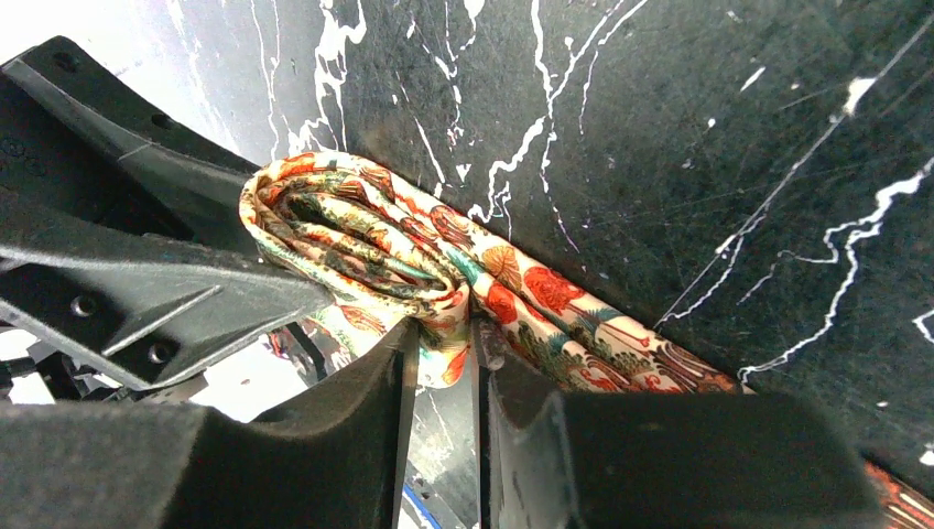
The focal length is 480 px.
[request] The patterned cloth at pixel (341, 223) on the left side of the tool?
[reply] yes
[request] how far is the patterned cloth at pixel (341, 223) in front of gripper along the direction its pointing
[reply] approximately 3.3 centimetres
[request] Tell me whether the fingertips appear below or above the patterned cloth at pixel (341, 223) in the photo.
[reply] below
